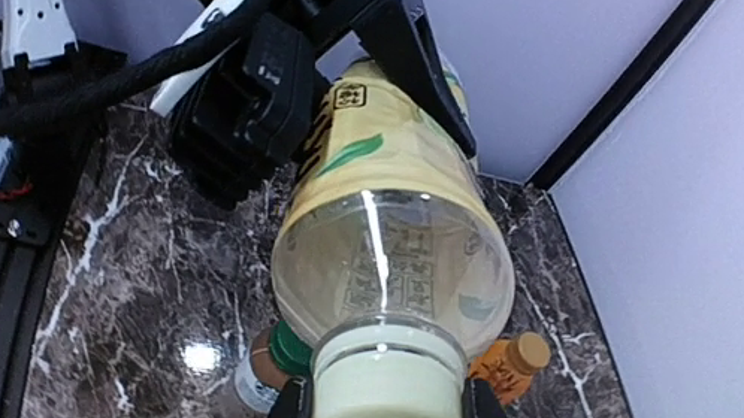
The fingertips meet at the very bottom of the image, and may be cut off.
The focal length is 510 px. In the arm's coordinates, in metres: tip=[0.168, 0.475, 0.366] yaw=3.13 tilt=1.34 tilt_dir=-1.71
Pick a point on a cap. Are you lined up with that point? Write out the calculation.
Cap: pixel (387, 394)
Where the gripper would land, going straight down: (386, 402)
Error right in the image ≈ -0.007 m
Error up in the image ≈ -0.004 m
Image right, in the arm's axes = (cos(yaw), sin(yaw)) = (cos(3.13), sin(3.13)) = (-1.000, 0.012)
Image up, in the arm's axes = (-sin(yaw), cos(yaw)) = (-0.012, -1.000)
Move = error right × image right + error up × image up = -0.007 × (-1.000, 0.012) + (-0.004) × (-0.012, -1.000) = (0.007, 0.004) m
New position = tip + move = (0.168, 0.475) + (0.007, 0.004) = (0.175, 0.479) m
Distance to move = √(0.007² + 0.004²) = 0.008 m
Lined up (within 0.02 m)? 0.008 < 0.02, so yes
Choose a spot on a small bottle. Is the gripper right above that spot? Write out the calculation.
Small bottle: pixel (510, 365)
Where the gripper would land, going straight down: (386, 402)
Error right in the image ≈ 0.261 m
Error up in the image ≈ 0.161 m
Image right, in the arm's axes = (cos(yaw), sin(yaw)) = (cos(3.13), sin(3.13)) = (-1.000, 0.012)
Image up, in the arm's axes = (-sin(yaw), cos(yaw)) = (-0.012, -1.000)
Move = error right × image right + error up × image up = 0.261 × (-1.000, 0.012) + 0.161 × (-0.012, -1.000) = (-0.263, -0.158) m
New position = tip + move = (0.168, 0.475) + (-0.263, -0.158) = (-0.095, 0.317) m
Distance to move = √((-0.263)² + (-0.158)²) = 0.307 m
Lined up (within 0.02 m)? 0.307 ≥ 0.02, so no
